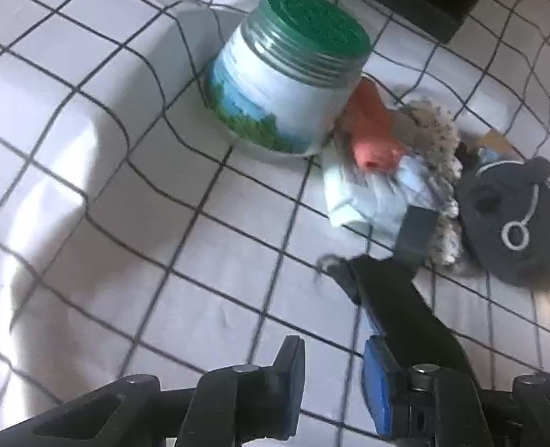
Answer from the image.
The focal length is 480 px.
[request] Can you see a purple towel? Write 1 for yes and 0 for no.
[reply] 0
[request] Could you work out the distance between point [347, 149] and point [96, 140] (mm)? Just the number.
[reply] 159
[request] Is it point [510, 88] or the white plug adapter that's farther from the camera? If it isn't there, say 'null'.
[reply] null
